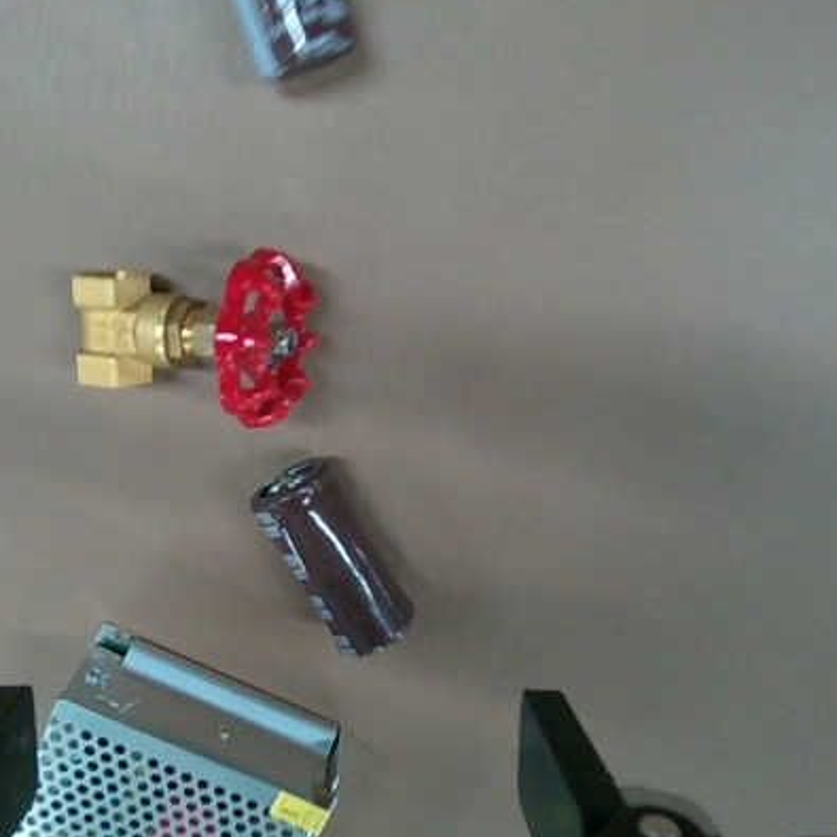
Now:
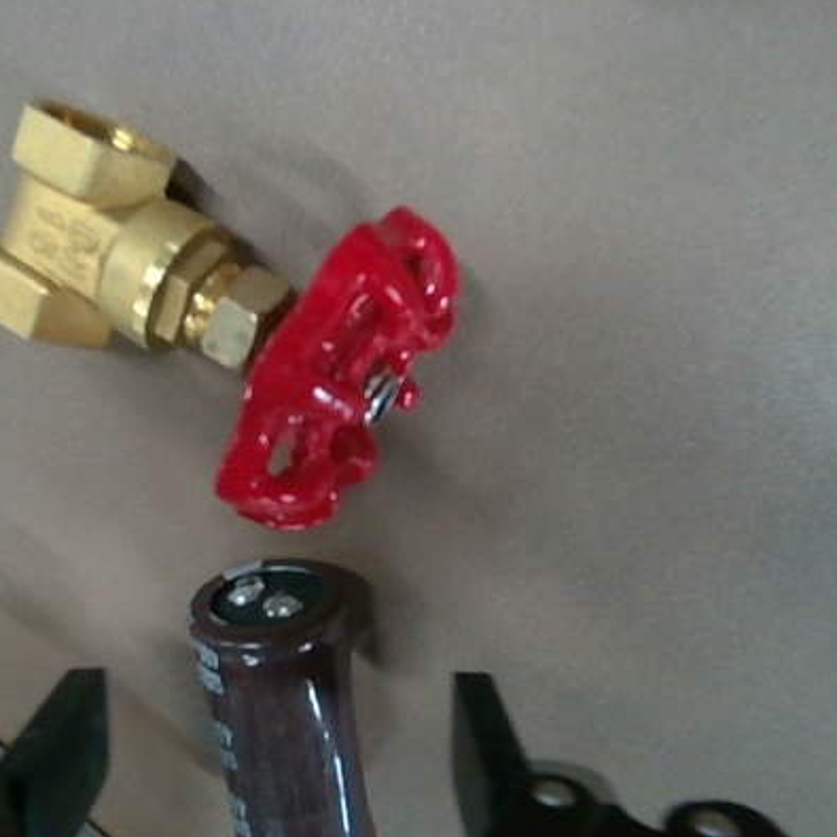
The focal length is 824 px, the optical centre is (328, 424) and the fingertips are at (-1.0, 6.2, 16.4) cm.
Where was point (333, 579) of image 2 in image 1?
[320, 461]
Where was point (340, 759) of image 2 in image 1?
[361, 551]
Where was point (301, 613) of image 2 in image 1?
[306, 477]
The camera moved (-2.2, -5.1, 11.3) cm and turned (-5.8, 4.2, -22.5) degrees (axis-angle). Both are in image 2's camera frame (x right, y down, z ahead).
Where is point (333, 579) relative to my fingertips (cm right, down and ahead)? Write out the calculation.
Match in image 1: (320, 461)
Lens distortion: small
Corrected for the turn = (320, 461) rotated by (5.8, -4.2, 22.5) degrees = (264, 362)
Disparity in y = 362 - 579 = -217 px
Pixels from centre = 362 - 424 = -62 px
Depth = (focal length × move down - pixels from centre × move ahead) / disparity = (824 × (-5.1) - (-62) × 11.3) / (-217) = (-4202.4 - (-700.6)) / (-217) = -3501.8 / (-217) = 16.1 cm
Right of the camera = (x - centre x) × depth / focal length = (333 - 328) × 16.1 / 824 = 0.1 cm
Down from the camera = (y - centre y) × depth / focal length = (579 - 424) × 16.1 / 824 = 3.0 cm
Offset = (right, down, depth) - fingertips = (0.1, 3.0, 16.1) - (-1.0, 6.2, 16.4) = (1.1, -3.2, -0.3) cm
Would closing now pinch that exact spot? no
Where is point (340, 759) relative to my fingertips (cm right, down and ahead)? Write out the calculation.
Match in image 1: (361, 551)
Lens distortion: small
Corrected for the turn = (361, 551) rotated by (5.8, -4.2, 22.5) degrees = (267, 460)
Disparity in y = 460 - 759 = -299 px
Pixels from centre = 460 - 424 = 36 px
Depth = (focal length × move down - pixels from centre × move ahead) / disparity = (824 × (-5.1) - 36 × 11.3) / (-299) = (-4202.4 - 406.8) / (-299) = -4609.2 / (-299) = 15.4 cm
Right of the camera = (x - centre x) × depth / focal length = (340 - 328) × 15.4 / 824 = 0.2 cm
Down from the camera = (y - centre y) × depth / focal length = (759 - 424) × 15.4 / 824 = 6.3 cm
Offset = (right, down, depth) - fingertips = (0.2, 6.3, 15.4) - (-1.0, 6.2, 16.4) = (1.2, 0.1, -1.0) cm
Would closing now pinch that exact spot? yes
